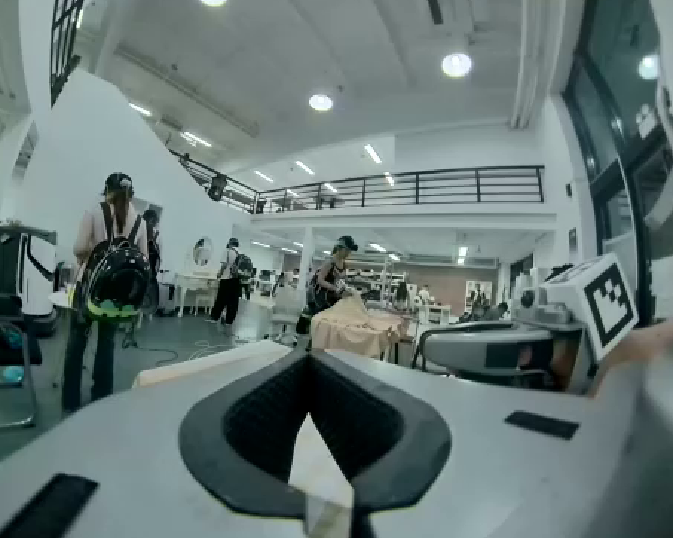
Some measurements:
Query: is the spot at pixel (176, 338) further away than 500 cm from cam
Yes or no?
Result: No.
